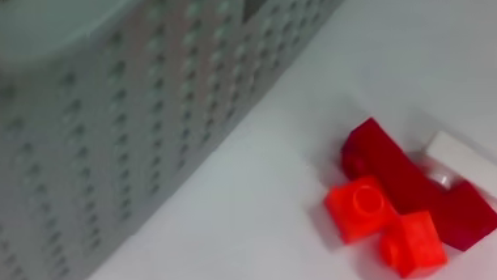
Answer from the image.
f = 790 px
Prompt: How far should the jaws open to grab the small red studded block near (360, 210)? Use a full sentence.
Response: For the small red studded block near (360, 210), the width is 1.7 centimeters.

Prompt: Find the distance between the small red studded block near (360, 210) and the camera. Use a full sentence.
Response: The small red studded block near (360, 210) is at a depth of 23.5 centimeters.

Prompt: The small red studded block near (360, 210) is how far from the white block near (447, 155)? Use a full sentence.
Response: The direct distance between the white block near (447, 155) and the small red studded block near (360, 210) works out to 3.2 centimeters.

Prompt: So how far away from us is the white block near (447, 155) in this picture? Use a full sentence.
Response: The camera sees the white block near (447, 155) at a depth of 24.1 centimeters.

